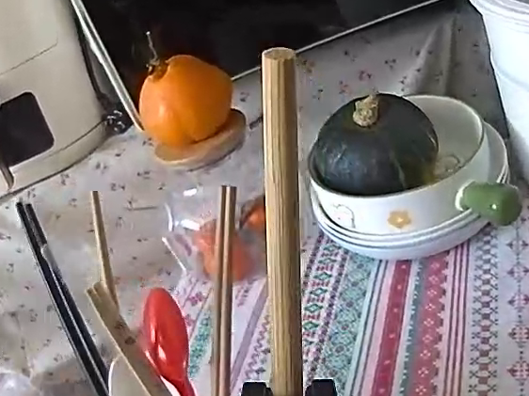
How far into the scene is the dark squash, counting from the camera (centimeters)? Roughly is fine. 43
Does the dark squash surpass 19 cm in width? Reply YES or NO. NO
